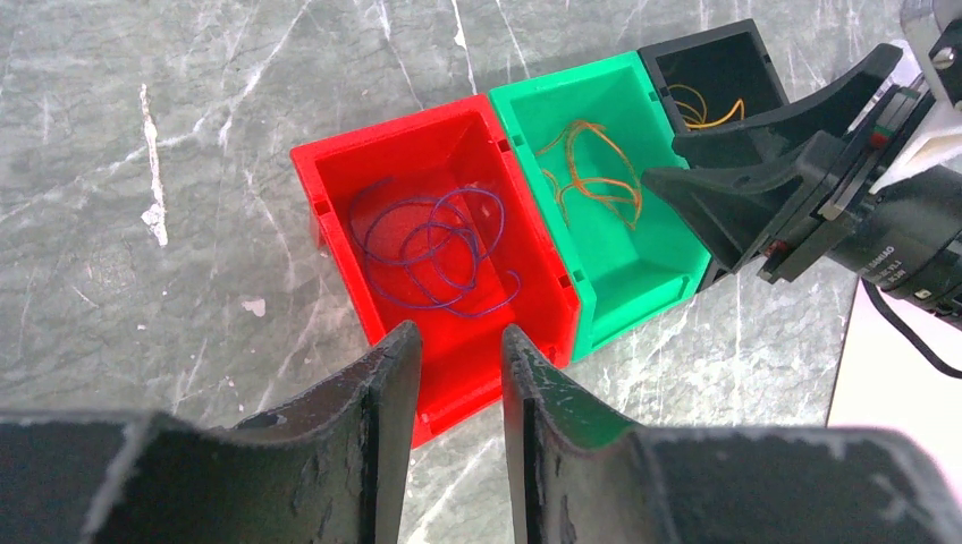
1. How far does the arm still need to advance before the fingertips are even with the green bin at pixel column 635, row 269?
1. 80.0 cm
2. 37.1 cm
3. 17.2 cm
3. 17.2 cm
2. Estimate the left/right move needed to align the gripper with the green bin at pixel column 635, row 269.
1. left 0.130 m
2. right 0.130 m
2. right 0.130 m
